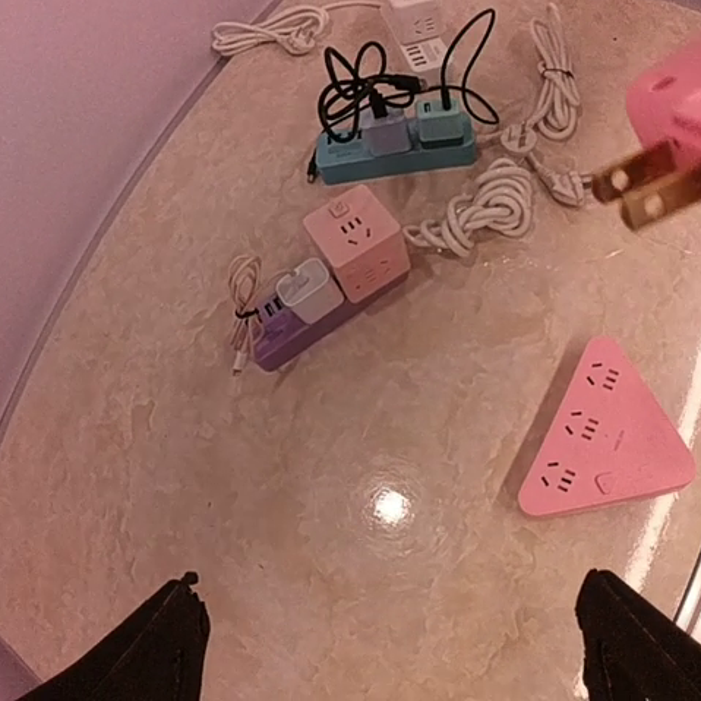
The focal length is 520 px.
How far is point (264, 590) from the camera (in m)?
0.396
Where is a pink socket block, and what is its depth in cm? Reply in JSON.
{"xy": [356, 233], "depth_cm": 38.2}
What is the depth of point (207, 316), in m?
0.494
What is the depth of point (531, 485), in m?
0.356
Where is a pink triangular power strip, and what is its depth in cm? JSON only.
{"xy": [612, 448], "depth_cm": 34.4}
